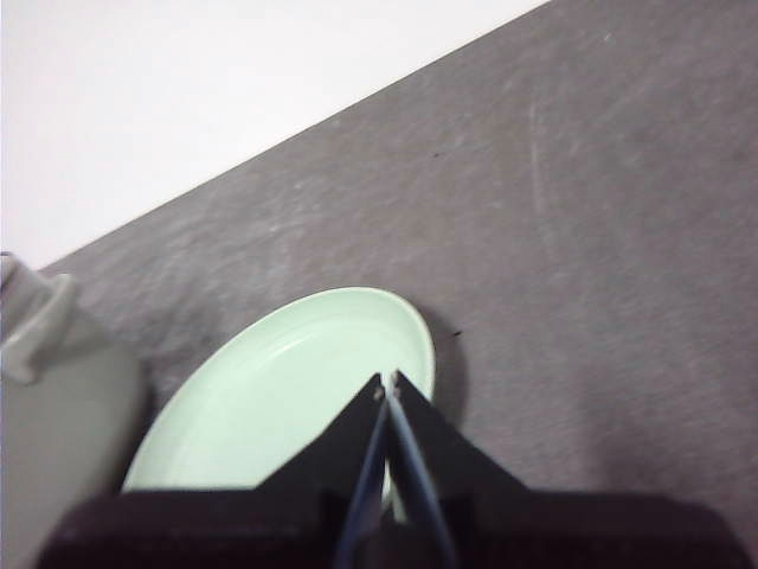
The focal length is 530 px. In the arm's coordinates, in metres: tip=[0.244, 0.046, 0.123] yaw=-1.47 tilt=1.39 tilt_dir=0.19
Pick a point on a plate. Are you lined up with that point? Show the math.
Plate: at (267, 394)
Spot straight below the gripper: below the image
Error right in the image ≈ -0.140 m
Error up in the image ≈ 0.156 m
Image right, in the arm's axes = (cos(yaw), sin(yaw)) = (cos(-1.47), sin(-1.47)) = (0.101, -0.995)
Image up, in the arm's axes = (-sin(yaw), cos(yaw)) = (0.995, 0.101)
Move = error right × image right + error up × image up = -0.140 × (0.101, -0.995) + 0.156 × (0.995, 0.101) = (0.141, 0.155) m
Target = tip + move = (0.244, 0.046) + (0.141, 0.155) = (0.385, 0.201) m
Distance to move = √(0.141² + 0.155²) = 0.210 m
Lined up (within 0.02 m)? 0.210 ≥ 0.02, so no
